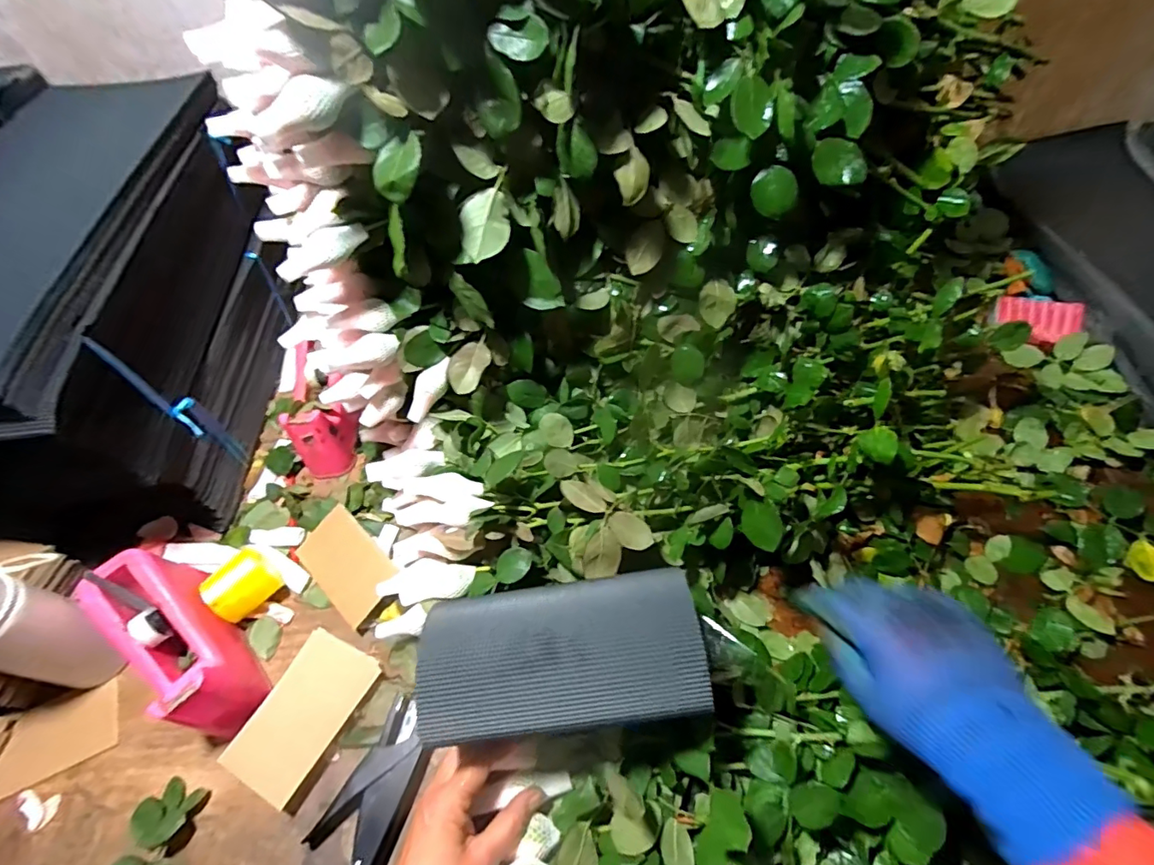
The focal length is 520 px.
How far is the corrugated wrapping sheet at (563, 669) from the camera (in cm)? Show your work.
Edge pixels: (415, 678), (704, 638)
Actual size ≈ 21.9 cm
Size in pixels = √((704 - 415)² + (678 - 638)²) = 292 px
Distance = focal length × actual size / size in pixels = 520 × 21.9 / 292 = 39.0 cm
